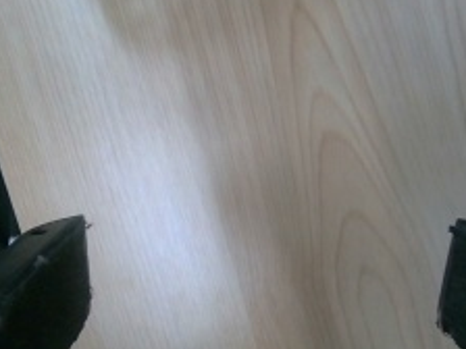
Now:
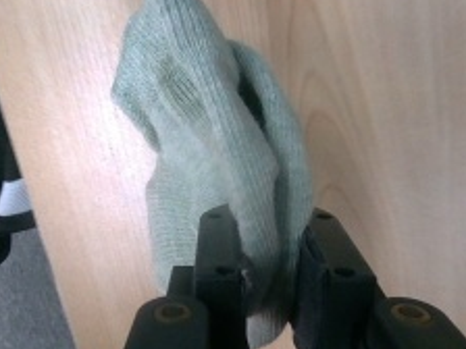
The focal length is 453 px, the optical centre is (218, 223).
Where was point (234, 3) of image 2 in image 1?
[232, 28]
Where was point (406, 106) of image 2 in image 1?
[431, 120]
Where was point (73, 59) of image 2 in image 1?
[69, 101]
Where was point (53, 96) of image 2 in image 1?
[49, 141]
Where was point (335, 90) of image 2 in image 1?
[350, 109]
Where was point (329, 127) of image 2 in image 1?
[347, 150]
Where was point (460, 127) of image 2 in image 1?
out of view
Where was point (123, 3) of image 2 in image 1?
[118, 39]
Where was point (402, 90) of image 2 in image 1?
[424, 102]
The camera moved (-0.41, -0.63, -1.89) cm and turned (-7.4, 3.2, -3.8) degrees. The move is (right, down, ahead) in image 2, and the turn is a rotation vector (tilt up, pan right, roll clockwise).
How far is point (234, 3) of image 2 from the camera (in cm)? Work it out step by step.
In image 1: (232, 28)
Lens distortion: small
With the camera's turn undone = (232, 28) rotated by (7.4, -3.2, 3.8) degrees = (223, -45)
Shift in y = -45 - 3 = -48 px
Pixels from centre = -45 - 223 = -268 px
Depth = (focal length × move down - pixels from centre × move ahead) / shift = (453 × (-0.63) - (-268) × (-1.89)) / (-48) = (-285.39 - 506.52) / (-48) = -791.91 / (-48) = 16.5 cm
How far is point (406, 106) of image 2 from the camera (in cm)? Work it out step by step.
In image 1: (431, 120)
Lens distortion: small
With the camera's turn undone = (431, 120) rotated by (7.4, -3.2, 3.8) degrees = (416, 74)
Shift in y = 74 - 106 = -32 px
Pixels from centre = 74 - 223 = -149 px
Depth = (focal length × move down - pixels from centre × move ahead) / shift = (453 × (-0.63) - (-149) × (-1.89)) / (-32) = (-285.39 - 281.61) / (-32) = -567 / (-32) = 17.7 cm
